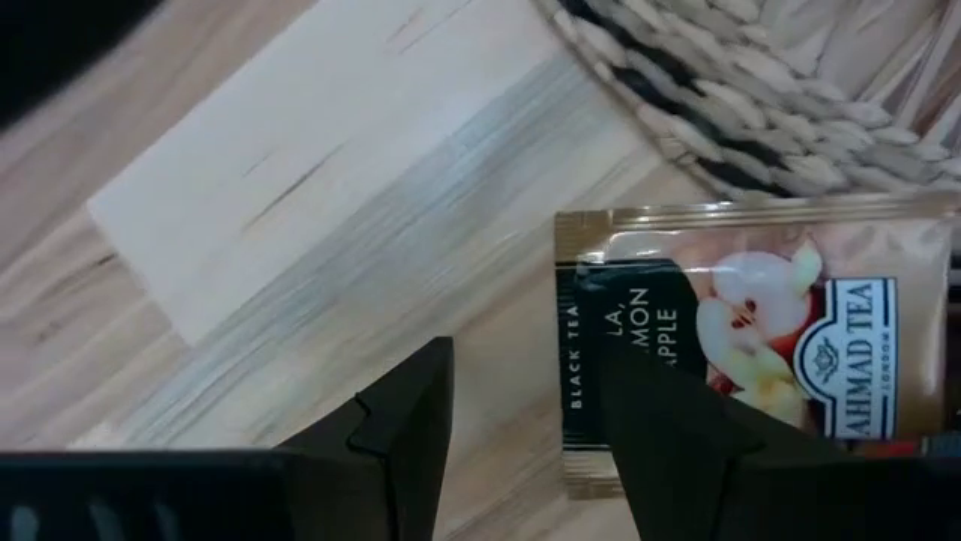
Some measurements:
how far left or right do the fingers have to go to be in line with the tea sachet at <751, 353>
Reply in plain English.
Compared with the fingertips, the tea sachet at <751, 353> sits off to the side by 1.8 inches right.
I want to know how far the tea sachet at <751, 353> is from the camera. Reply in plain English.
From the lens, the tea sachet at <751, 353> is about 4.0 inches away.
